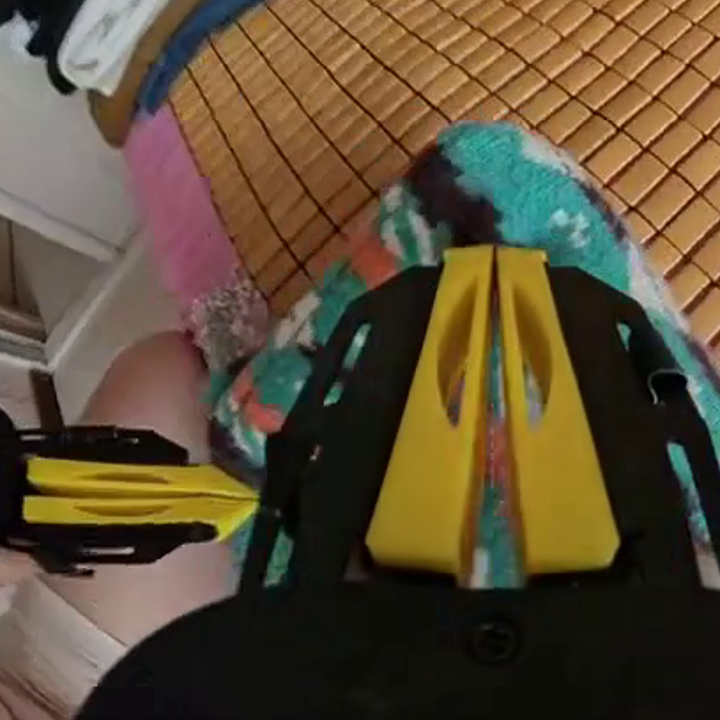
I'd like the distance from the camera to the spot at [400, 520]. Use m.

0.071 m.

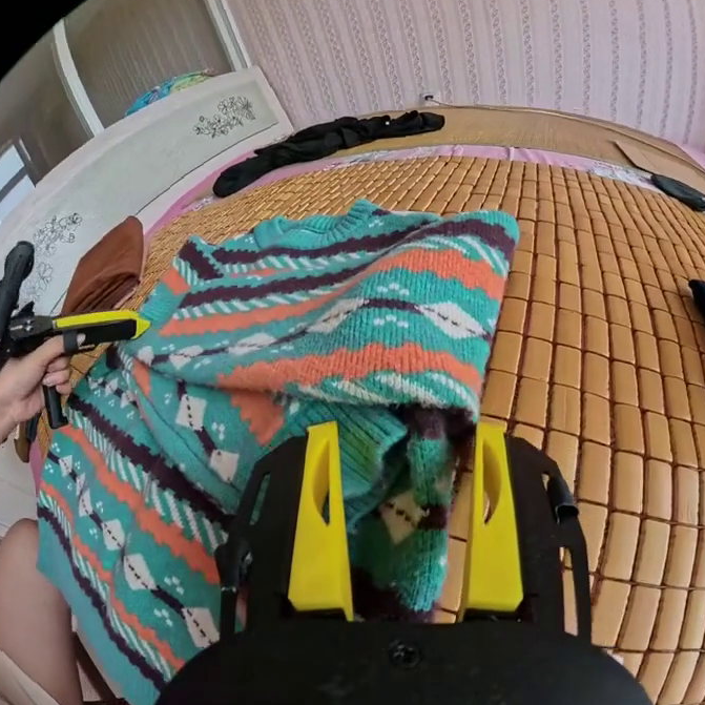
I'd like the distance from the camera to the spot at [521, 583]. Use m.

0.045 m.

